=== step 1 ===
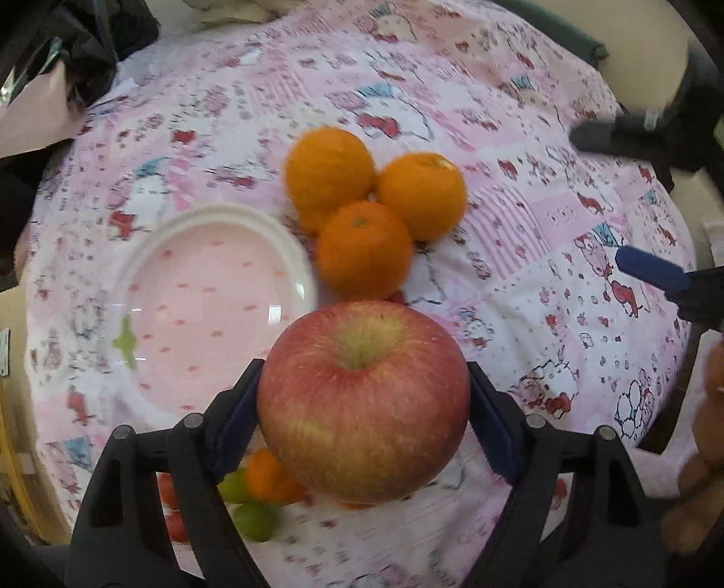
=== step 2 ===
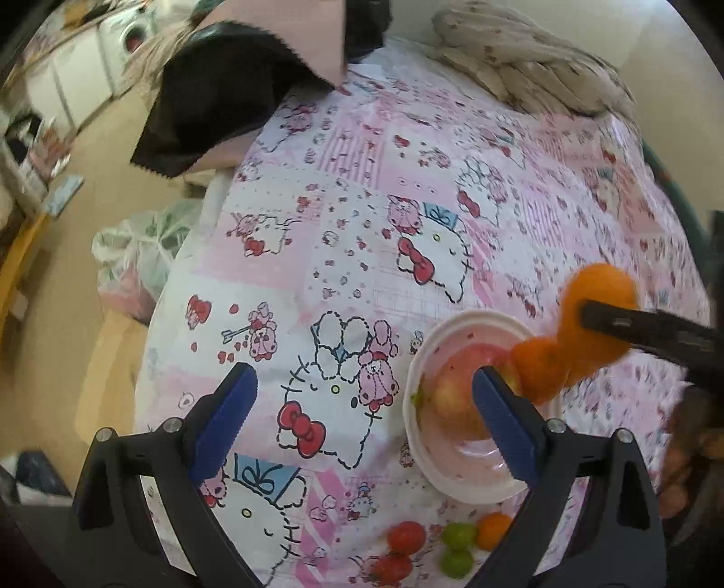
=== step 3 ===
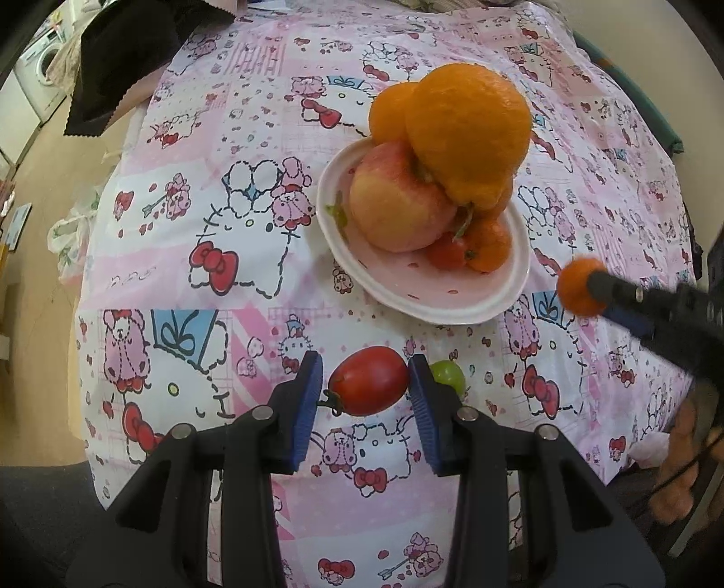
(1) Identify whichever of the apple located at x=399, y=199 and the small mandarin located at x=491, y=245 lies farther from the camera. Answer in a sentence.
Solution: The small mandarin is more distant.
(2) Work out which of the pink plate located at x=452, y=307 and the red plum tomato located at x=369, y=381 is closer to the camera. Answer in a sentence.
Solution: The red plum tomato is nearer the lens.
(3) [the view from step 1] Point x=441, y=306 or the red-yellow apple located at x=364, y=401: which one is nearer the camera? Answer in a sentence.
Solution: It's the red-yellow apple located at x=364, y=401.
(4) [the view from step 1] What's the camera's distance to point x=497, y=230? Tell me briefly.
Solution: 249 millimetres.
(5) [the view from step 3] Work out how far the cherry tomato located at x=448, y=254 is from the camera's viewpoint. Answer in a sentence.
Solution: I'd say 208 millimetres.
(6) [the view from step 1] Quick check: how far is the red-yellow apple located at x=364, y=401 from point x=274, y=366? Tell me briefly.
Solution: Around 35 millimetres, point to point.
